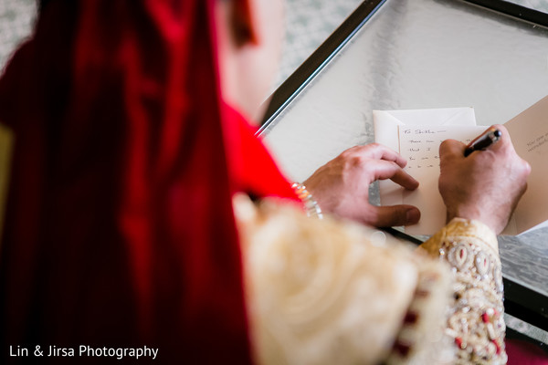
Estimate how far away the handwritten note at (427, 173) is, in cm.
63.7
